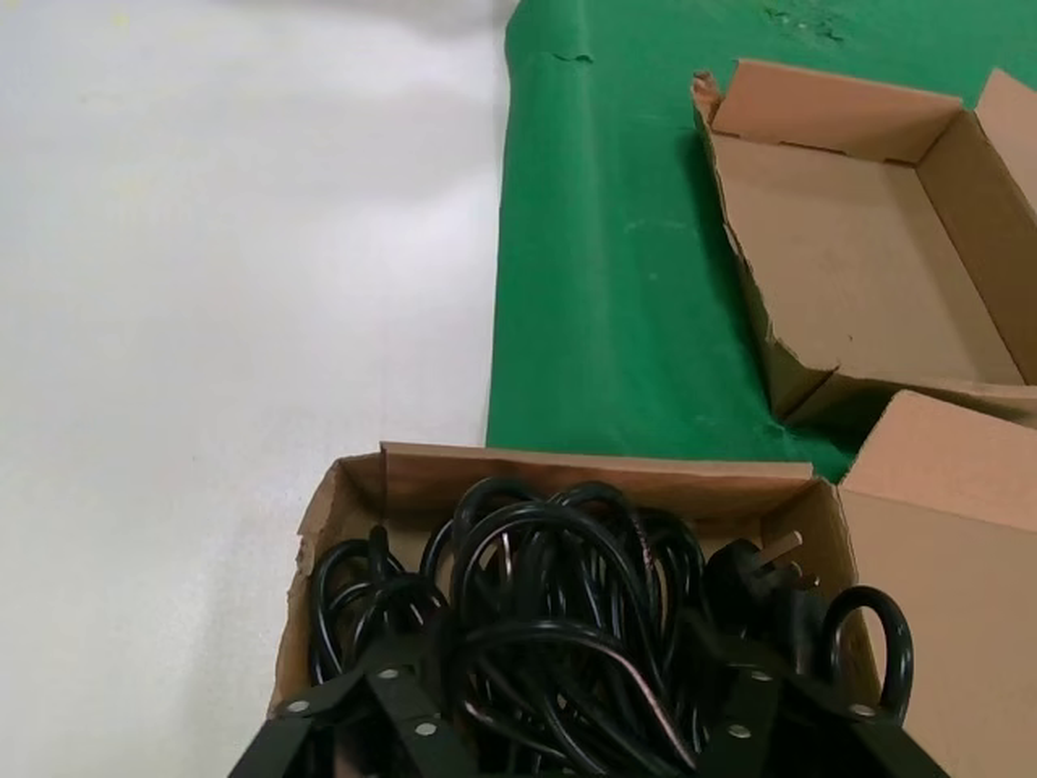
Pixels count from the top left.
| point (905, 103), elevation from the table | 54 millimeters. |
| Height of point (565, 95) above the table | 32 millimeters. |
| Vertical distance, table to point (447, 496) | 33 millimeters. |
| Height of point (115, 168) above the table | 0 millimeters. |
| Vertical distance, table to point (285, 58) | 0 millimeters. |
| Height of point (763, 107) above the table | 36 millimeters. |
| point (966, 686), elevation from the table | 52 millimeters. |
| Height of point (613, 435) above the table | 22 millimeters. |
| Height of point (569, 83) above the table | 33 millimeters. |
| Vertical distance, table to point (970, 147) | 48 millimeters. |
